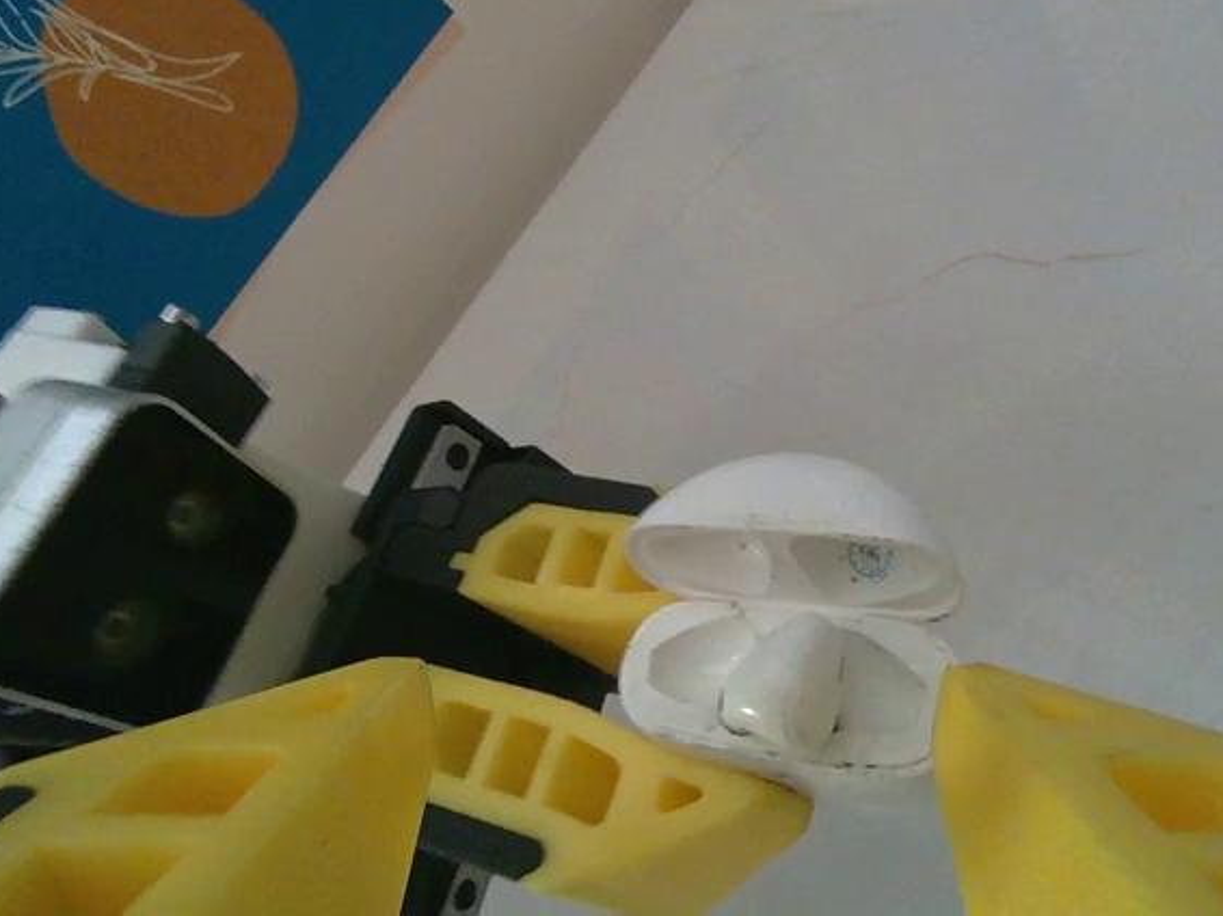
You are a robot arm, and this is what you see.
From this photo, how wide is the white earbud, in millimetres?
13 millimetres.
